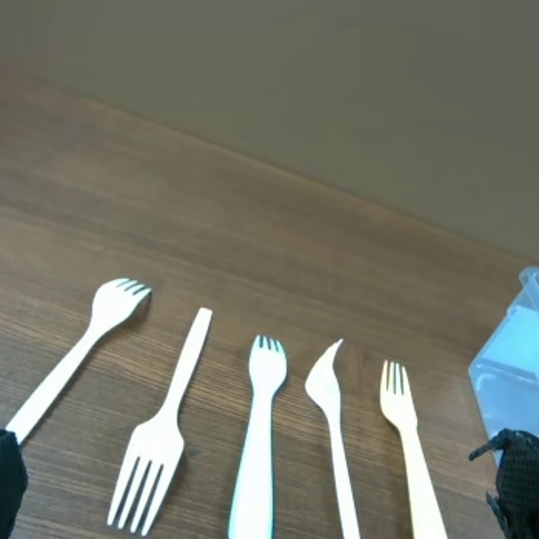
Forward gap along the gripper's axis between gripper tips and the forks @ x=262, y=439?
a. 0.152 m
b. 0.221 m
a

